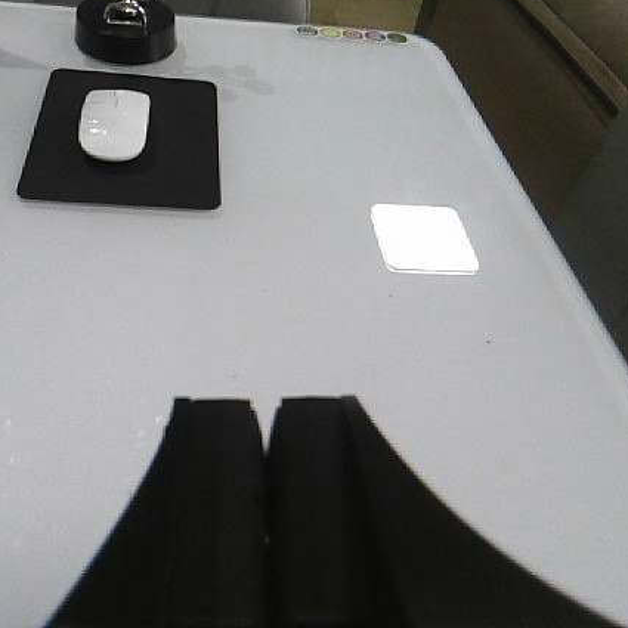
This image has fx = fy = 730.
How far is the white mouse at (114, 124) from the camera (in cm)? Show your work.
True size ~ 5.9 cm
Endpoints: (80, 119), (147, 130)
Apparent size = sqrt((147 - 80)**2 + (130 - 119)**2) = 68 px
Depth = focal length * true size / apparent size = 730 * 5.9 / 68 = 63.3 cm
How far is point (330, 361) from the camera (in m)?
0.499
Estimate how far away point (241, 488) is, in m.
0.093
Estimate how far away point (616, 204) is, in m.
0.850
